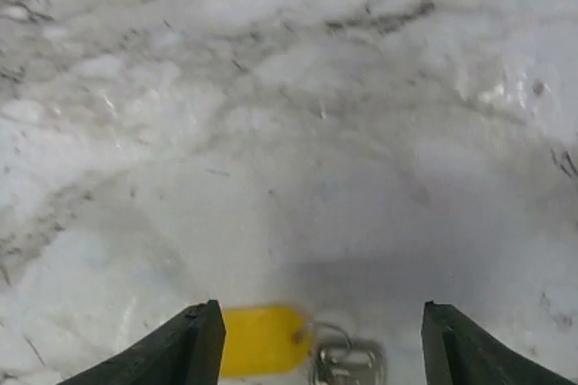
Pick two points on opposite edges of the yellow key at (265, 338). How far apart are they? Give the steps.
Real size ≈ 2.3 cm
Endpoints: (265, 306), (265, 374)
Apparent size = 374 - 306 = 68 px
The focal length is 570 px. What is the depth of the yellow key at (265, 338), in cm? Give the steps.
Depth = focal length * real size / apparent size = 570 * 2.3 / 68 = 19.3 cm
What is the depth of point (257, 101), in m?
0.17
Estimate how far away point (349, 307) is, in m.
0.18
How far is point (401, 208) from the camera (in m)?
0.17
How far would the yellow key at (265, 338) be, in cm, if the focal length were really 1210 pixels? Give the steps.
Depth = focal length * real size / apparent size = 1210 * 2.3 / 68 = 40.9 cm
